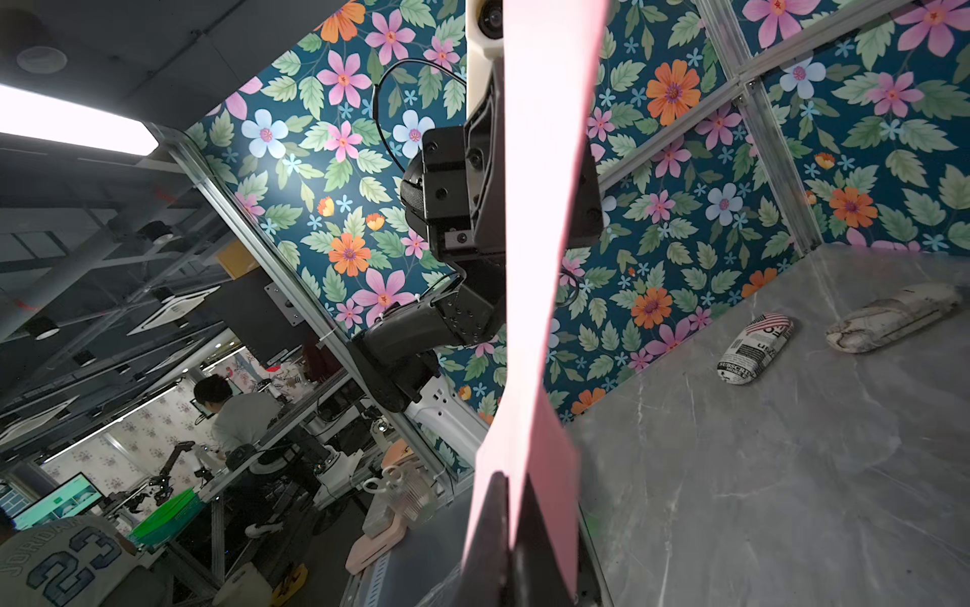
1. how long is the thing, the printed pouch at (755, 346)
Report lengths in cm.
Best guess, 16.4 centimeters.
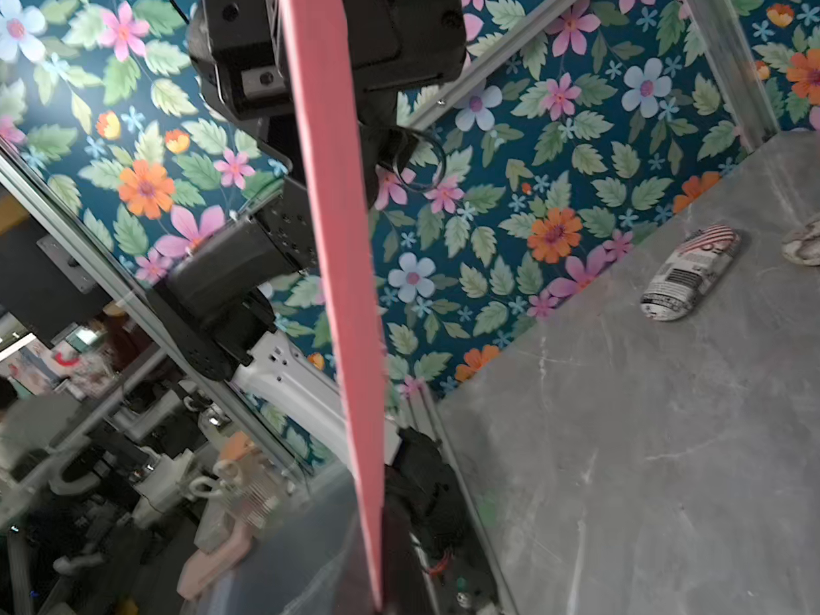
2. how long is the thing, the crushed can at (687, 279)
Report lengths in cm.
Best guess, 16.7 centimeters.
